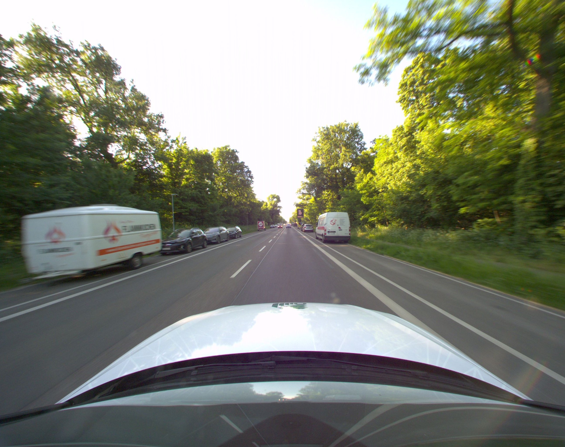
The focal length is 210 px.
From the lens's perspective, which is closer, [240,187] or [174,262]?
[174,262]

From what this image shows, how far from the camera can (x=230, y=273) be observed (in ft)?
21.9

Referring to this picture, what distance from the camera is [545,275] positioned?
14.3 ft

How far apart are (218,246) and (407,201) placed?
1542 centimetres

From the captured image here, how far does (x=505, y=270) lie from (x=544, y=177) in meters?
7.36

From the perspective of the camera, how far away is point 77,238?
642 centimetres

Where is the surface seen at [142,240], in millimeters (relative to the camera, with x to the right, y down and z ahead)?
(-5891, 722, 8672)

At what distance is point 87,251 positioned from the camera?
6.47 m

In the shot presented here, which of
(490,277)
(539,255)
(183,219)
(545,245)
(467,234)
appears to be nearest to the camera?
(490,277)

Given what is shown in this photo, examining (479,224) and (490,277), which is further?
(479,224)

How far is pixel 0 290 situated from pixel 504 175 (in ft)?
67.4

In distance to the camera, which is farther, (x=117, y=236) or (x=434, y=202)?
(x=434, y=202)

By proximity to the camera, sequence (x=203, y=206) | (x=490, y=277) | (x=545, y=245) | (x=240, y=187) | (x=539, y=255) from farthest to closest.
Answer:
(x=240, y=187) > (x=203, y=206) > (x=539, y=255) > (x=545, y=245) > (x=490, y=277)

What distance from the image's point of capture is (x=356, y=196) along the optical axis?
29912 millimetres

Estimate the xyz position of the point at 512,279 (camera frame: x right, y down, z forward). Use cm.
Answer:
(527, 131, 493)

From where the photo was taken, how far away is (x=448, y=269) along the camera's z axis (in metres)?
6.66

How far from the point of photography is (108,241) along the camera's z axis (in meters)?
7.04

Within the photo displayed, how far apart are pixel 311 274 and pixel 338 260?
2768 millimetres

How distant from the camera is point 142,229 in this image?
8.69 m

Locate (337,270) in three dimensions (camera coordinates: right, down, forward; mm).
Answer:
(1628, 1538, 6776)

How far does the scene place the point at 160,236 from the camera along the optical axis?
9.87 meters

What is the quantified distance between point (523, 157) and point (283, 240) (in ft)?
51.1

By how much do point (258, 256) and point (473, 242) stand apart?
11.4 m
